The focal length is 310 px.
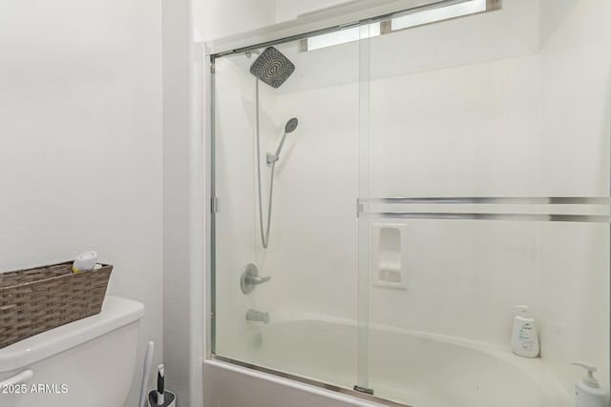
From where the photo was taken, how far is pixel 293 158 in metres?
1.50

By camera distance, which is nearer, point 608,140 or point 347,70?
point 608,140

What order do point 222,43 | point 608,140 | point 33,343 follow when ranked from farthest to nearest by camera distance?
point 222,43
point 608,140
point 33,343

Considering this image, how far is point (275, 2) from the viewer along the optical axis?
1.90 m

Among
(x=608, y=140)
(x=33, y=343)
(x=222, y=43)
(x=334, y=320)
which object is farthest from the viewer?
(x=334, y=320)

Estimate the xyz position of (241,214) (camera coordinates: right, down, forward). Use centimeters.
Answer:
(-30, 5, 141)

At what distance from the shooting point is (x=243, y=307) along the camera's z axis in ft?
4.61

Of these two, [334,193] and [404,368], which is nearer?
[404,368]

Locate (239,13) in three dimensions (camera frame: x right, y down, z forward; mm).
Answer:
(-333, -953, 1545)

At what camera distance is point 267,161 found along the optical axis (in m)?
1.46

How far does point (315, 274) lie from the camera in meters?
1.55

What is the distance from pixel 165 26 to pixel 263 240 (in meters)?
0.98

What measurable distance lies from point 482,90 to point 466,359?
44.8 inches

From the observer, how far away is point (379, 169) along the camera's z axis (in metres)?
1.42

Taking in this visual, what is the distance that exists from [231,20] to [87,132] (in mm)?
901

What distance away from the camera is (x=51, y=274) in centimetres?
81

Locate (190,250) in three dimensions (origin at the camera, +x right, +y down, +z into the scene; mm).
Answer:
(-445, 181, 1190)

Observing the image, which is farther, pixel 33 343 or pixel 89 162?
pixel 89 162

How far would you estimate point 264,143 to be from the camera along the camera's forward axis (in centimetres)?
145

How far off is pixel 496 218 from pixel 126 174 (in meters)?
1.36

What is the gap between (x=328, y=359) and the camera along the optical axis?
128 cm

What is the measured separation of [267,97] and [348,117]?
0.39 metres

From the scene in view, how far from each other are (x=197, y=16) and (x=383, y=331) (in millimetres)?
1507
